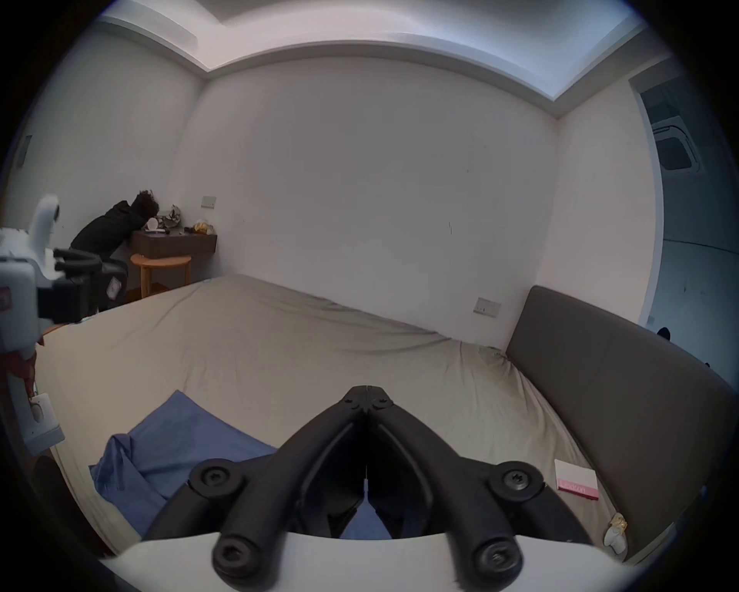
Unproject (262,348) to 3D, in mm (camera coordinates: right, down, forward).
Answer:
(-386, 189, 714)

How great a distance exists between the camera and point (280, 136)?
117.9 cm

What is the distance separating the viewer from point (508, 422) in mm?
610

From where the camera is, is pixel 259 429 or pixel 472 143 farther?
pixel 472 143

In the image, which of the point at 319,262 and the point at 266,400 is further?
the point at 319,262

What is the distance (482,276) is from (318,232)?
41.53 inches

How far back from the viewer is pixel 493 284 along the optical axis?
124.0 centimetres

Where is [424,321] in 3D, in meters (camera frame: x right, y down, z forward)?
(0.347, 0.157, 1.349)

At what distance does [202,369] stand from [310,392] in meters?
0.342

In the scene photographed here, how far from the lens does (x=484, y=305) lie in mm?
1276

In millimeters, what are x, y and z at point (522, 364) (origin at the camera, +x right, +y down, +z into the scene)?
(894, 400, 1039)

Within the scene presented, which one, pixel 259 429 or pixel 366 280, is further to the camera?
pixel 366 280

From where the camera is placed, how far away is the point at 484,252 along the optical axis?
1208 mm

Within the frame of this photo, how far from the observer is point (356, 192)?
1.224 metres

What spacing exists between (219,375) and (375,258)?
1025 millimetres

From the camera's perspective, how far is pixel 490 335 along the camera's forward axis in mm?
1309

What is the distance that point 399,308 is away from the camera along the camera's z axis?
4.434 feet

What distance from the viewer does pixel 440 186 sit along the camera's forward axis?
45.57 inches

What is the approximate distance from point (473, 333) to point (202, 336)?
147.0 cm

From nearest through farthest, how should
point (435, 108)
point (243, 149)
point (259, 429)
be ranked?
point (259, 429)
point (435, 108)
point (243, 149)

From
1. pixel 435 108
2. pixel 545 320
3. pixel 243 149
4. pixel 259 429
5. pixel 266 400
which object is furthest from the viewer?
pixel 243 149

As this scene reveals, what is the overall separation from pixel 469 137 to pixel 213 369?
1733 mm

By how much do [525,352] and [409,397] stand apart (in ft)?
2.858
